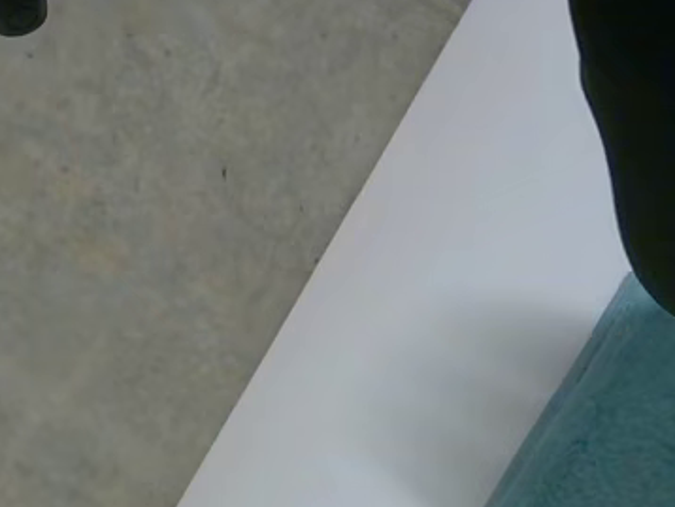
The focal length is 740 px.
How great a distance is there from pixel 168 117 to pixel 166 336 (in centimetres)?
16.5

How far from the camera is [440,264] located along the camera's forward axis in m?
0.446

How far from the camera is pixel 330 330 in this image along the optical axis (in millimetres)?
510

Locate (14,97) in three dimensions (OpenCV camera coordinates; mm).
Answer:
(-230, -112, 500)

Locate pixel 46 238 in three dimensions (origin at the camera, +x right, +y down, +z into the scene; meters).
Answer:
(-0.212, -0.011, 0.518)

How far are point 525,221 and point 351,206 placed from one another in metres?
0.204

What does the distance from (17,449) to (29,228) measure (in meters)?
0.166

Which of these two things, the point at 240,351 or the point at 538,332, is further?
the point at 240,351

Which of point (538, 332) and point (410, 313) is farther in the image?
point (410, 313)

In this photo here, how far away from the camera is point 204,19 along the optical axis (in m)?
0.539

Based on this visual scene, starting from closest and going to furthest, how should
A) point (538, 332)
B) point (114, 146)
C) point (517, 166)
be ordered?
point (538, 332) < point (517, 166) < point (114, 146)

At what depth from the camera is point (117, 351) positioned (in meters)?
0.543

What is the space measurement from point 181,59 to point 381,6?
163mm

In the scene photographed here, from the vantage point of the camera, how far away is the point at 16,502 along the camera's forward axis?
53.0 centimetres

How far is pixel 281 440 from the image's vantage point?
0.488 m

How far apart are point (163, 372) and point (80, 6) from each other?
0.910ft

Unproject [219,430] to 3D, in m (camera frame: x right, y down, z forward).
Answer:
(-0.093, 0.139, 0.574)

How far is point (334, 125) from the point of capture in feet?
1.902

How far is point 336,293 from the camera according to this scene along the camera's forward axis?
0.531m

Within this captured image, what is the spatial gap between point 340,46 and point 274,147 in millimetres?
94

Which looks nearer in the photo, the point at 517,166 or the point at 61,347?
the point at 517,166

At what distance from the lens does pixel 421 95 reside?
0.585 meters

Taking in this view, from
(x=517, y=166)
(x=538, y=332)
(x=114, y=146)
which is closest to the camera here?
(x=538, y=332)
